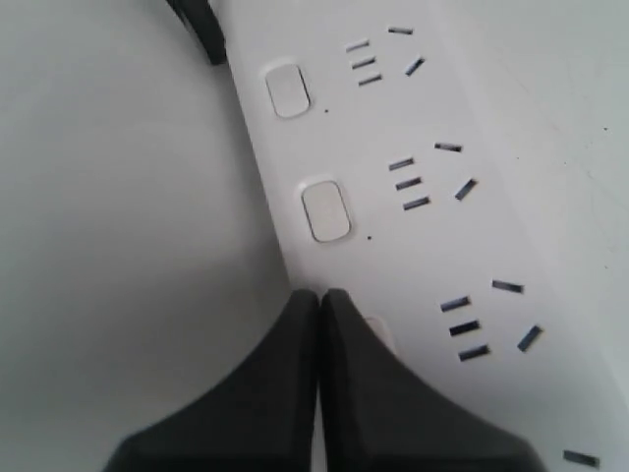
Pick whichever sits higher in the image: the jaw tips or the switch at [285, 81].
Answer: The switch at [285, 81].
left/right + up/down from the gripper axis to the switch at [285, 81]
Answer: Left 0.9 centimeters, up 6.0 centimeters.
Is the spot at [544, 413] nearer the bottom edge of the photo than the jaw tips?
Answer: Yes.
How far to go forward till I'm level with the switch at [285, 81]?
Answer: About 5.3 centimeters.
